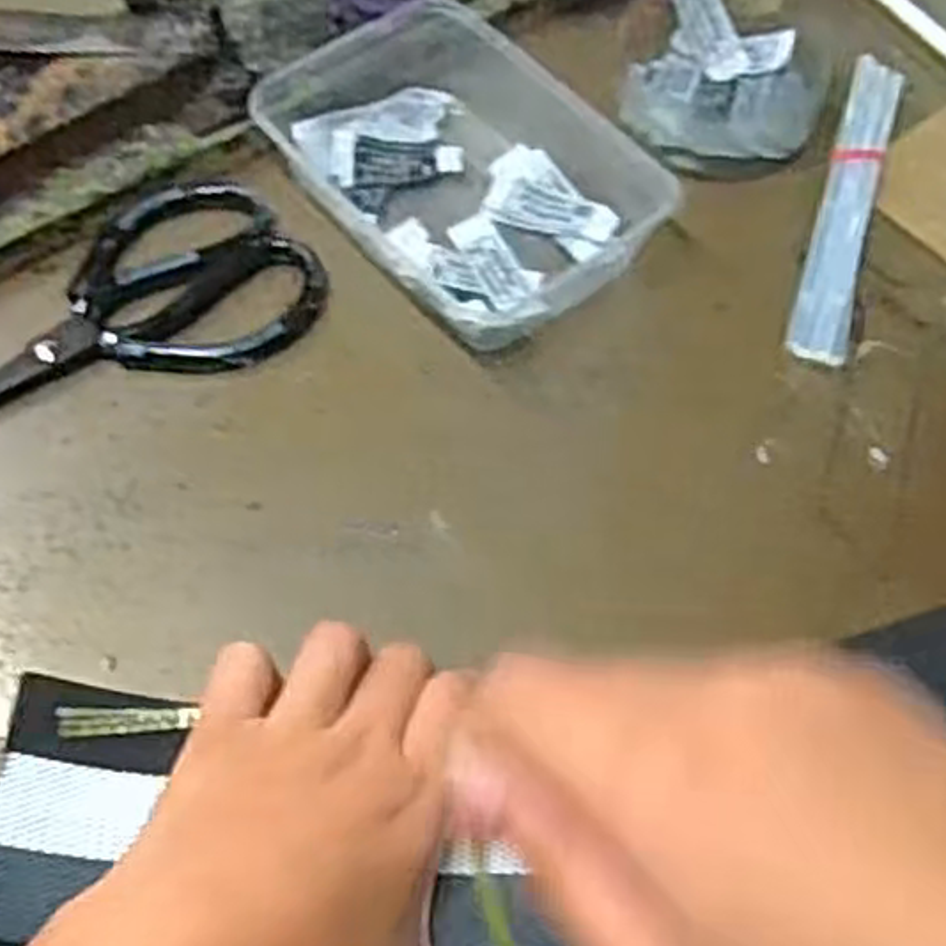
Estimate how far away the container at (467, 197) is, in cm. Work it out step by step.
Edge pixels: (322, 46), (602, 289)
Physical size ≈ 16.7 cm
Size in the image = √((602 − 322)² + (289 − 46)²) = 371 px
Focal length ≈ 1200 px
Distance from the camera = focal length × physical size ÷ size in the image = 1200 × 16.7 ÷ 371 = 54.0 cm
